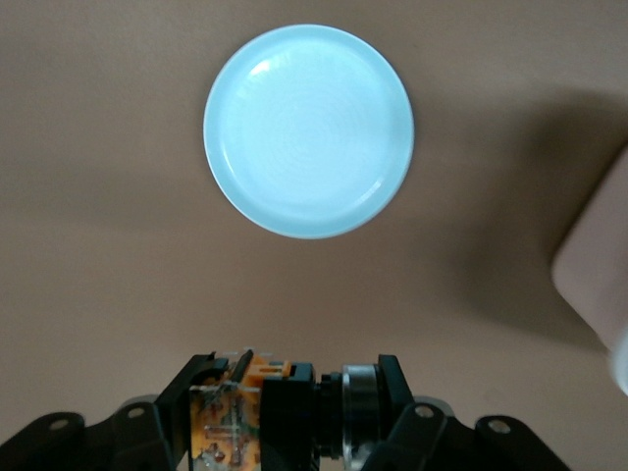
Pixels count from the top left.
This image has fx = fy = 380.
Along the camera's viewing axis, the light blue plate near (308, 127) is 34.7cm out.
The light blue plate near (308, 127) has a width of 18.6cm.
